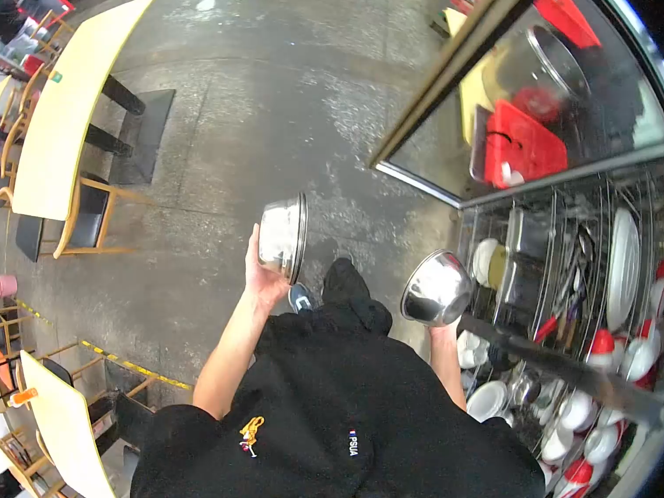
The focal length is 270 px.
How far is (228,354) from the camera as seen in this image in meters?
0.40

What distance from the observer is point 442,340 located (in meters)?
0.53

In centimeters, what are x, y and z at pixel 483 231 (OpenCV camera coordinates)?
(84.0, -10.1, 132.0)

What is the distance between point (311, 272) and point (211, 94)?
1.28 metres

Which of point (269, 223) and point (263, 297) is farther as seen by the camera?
point (263, 297)

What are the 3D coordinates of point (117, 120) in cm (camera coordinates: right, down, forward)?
(-148.5, -94.9, 130.0)

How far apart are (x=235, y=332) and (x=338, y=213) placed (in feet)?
3.64

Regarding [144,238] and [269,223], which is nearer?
[269,223]

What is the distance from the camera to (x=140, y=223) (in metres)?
1.29

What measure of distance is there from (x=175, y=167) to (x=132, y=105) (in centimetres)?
64.1

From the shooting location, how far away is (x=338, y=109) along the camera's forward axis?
144.6cm

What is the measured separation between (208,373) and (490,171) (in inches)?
48.74

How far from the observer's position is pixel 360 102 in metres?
1.47

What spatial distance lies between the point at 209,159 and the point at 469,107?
55.89 inches

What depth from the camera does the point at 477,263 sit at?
4.109ft

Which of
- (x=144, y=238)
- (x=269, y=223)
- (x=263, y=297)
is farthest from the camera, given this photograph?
(x=144, y=238)

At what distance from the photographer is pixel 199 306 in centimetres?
139.6

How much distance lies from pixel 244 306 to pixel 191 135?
1.41 m

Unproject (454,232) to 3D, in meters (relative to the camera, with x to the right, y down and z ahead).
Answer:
(0.733, -0.100, 1.485)

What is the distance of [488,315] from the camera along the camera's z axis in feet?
4.25

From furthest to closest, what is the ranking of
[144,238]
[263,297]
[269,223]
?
[144,238] → [263,297] → [269,223]

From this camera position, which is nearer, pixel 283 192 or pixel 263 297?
pixel 263 297

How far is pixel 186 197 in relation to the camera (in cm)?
136.9
